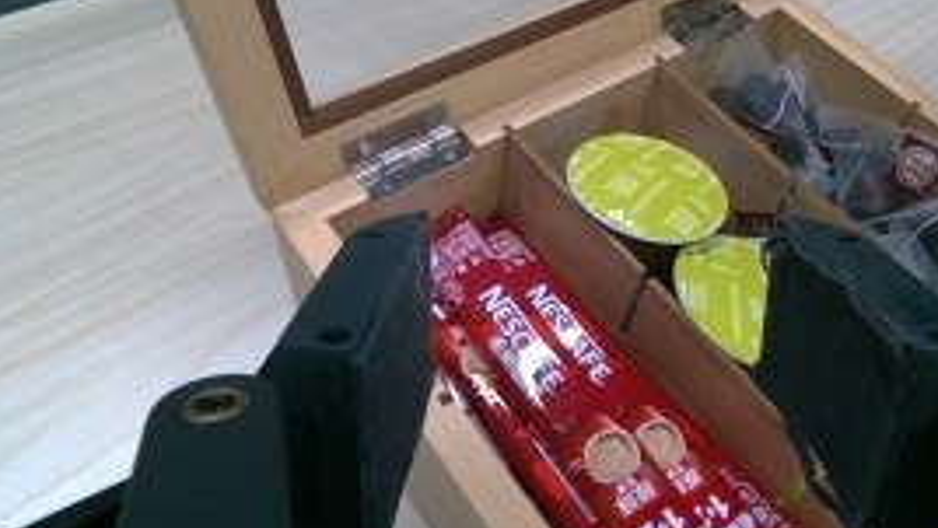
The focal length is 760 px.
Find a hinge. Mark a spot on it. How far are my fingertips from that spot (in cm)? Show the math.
Where the fingertips would meet: at (603, 288), depth ≈ 11.4 cm
Hinge: at (411, 148), depth ≈ 24.4 cm
Ahead = object depth - fingertip depth = 24.4 - 11.4 = 13.0 cm
Right of the fingertips ≈ -5.1 cm
Down from the fingertips ≈ -3.6 cm
Distance = √(ahead² + right² + down²) = √(13.0² + (-5.1)² + (-3.6)²) = 14.4 cm
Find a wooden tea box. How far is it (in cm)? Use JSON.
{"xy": [407, 43], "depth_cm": 24.0}
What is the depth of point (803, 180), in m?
0.253
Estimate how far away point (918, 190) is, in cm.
27.6
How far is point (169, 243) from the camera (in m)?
0.301
